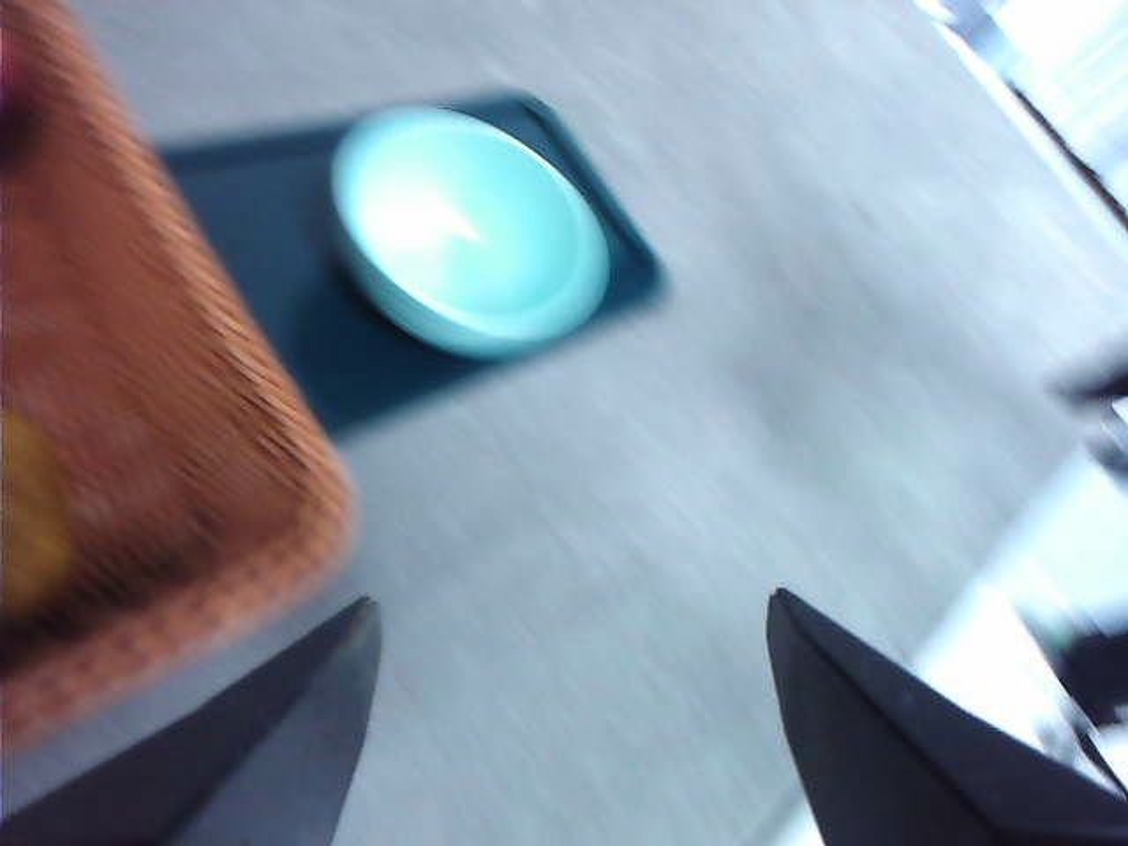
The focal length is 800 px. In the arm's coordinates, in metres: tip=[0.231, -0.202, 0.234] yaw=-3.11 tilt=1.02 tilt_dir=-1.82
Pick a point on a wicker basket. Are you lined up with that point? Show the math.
Wicker basket: at (201, 474)
Where the gripper would land, going straight down: (337, 818)
Error right in the image ≈ -0.072 m
Error up in the image ≈ 0.107 m
Image right, in the arm's axes = (cos(yaw), sin(yaw)) = (cos(-3.11), sin(-3.11)) = (-1.000, -0.032)
Image up, in the arm's axes = (-sin(yaw), cos(yaw)) = (0.032, -1.000)
Move = error right × image right + error up × image up = -0.072 × (-1.000, -0.032) + 0.107 × (0.032, -1.000) = (0.075, -0.105) m
New position = tip + move = (0.231, -0.202) + (0.075, -0.105) = (0.306, -0.307) m
Length of the move = √(0.075² + (-0.105)²) = 0.129 m
Lined up (within 0.02 m)? 0.129 ≥ 0.02, so no
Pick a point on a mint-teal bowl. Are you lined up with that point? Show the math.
Mint-teal bowl: at (480, 251)
Where the gripper would land, going straight down: (337, 818)
Error right in the image ≈ 0.026 m
Error up in the image ≈ 0.267 m
Image right, in the arm's axes = (cos(yaw), sin(yaw)) = (cos(-3.11), sin(-3.11)) = (-1.000, -0.032)
Image up, in the arm's axes = (-sin(yaw), cos(yaw)) = (0.032, -1.000)
Move = error right × image right + error up × image up = 0.026 × (-1.000, -0.032) + 0.267 × (0.032, -1.000) = (-0.017, -0.268) m
New position = tip + move = (0.231, -0.202) + (-0.017, -0.268) = (0.214, -0.470) m
Length of the move = √((-0.017)² + (-0.268)²) = 0.269 m
Lined up (within 0.02 m)? 0.269 ≥ 0.02, so no
